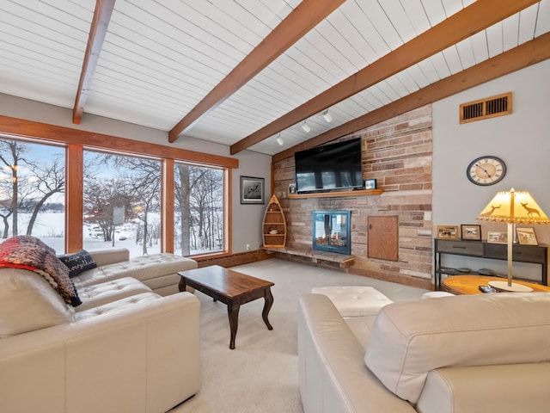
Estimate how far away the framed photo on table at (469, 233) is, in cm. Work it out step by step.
Endpoints: (460, 232), (481, 232)
True span ≈ 27.1 cm
Span in the image = 481 - 460 = 21 px
Focal length ≈ 240 px
Depth = focal length * true span / span in the image = 240 * 27.1 / 21 = 309.7 cm
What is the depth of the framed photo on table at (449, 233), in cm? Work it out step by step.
Endpoints: (436, 232), (459, 232)
True span ≈ 32.3 cm
Span in the image = 459 - 436 = 23 px
Depth = focal length * true span / span in the image = 240 * 32.3 / 23 = 337.0 cm
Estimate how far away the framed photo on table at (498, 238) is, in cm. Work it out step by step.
Endpoints: (487, 236), (507, 238)
True span ≈ 25.2 cm
Span in the image = sqrt((507 - 487)^2 + (238 - 236)^2) = 20 px
Depth = focal length * true span / span in the image = 240 * 25.2 / 20 = 302.4 cm
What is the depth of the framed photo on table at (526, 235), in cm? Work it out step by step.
Endpoints: (516, 236), (536, 236)
True span ≈ 23.4 cm
Span in the image = 536 - 516 = 20 px
Depth = focal length * true span / span in the image = 240 * 23.4 / 20 = 280.8 cm
